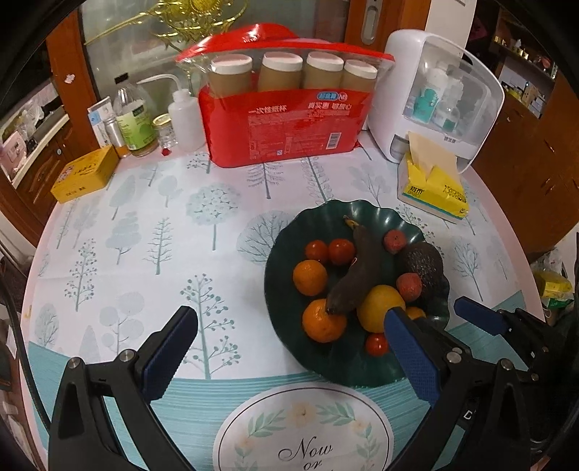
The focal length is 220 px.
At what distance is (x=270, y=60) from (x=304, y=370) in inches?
14.77

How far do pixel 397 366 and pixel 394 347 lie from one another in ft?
0.492

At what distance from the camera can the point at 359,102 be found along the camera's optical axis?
29.1cm

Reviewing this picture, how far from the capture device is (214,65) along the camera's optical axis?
7.75 inches

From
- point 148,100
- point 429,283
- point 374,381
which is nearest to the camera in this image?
point 374,381

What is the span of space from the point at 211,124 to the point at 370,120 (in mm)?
345

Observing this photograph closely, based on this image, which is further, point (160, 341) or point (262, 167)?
point (262, 167)

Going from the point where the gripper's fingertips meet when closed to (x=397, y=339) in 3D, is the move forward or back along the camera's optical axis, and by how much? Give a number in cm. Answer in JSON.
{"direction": "back", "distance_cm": 4.0}

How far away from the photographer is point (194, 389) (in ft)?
0.618

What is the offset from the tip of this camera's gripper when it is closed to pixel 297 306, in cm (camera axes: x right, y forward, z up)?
(1.0, 10.5, -3.1)

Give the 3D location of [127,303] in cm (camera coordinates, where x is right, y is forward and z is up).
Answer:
(-21.1, 22.9, -7.5)

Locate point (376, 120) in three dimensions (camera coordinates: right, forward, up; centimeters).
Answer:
(18.2, 38.1, 25.9)

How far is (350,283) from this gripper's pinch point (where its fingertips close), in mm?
94

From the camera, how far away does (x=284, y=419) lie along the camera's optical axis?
0.180 m

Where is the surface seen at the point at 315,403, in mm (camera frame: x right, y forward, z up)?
(28, 191, -166)

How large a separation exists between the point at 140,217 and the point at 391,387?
16.75 inches

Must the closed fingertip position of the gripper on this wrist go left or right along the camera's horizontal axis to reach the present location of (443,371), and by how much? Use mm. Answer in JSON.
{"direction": "right", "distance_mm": 56}

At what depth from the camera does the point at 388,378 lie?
0.611ft

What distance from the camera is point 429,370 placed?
60 mm

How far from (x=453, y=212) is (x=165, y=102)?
597mm

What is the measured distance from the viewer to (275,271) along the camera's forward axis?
0.243m

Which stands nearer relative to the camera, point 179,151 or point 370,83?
point 370,83

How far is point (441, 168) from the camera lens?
296 millimetres

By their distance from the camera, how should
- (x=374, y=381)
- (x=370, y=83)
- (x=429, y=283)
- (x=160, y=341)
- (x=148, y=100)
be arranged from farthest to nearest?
(x=148, y=100) → (x=370, y=83) → (x=429, y=283) → (x=374, y=381) → (x=160, y=341)

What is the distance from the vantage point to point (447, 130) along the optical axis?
303 millimetres

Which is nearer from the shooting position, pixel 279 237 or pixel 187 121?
pixel 279 237

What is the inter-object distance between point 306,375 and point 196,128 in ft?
1.443
